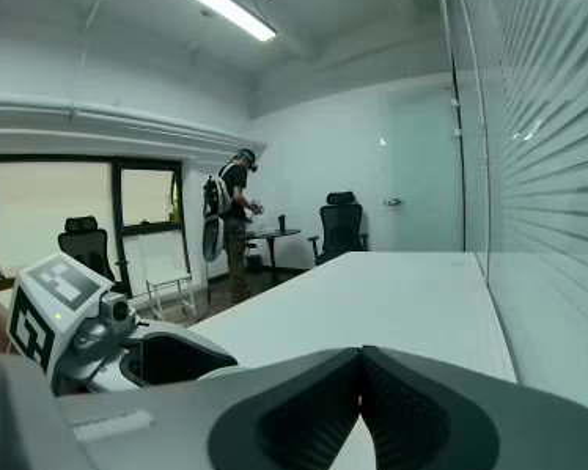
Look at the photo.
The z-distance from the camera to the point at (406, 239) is 2.5 meters.
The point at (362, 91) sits 2.7 meters from the camera.
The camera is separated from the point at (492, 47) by 0.3 meters.
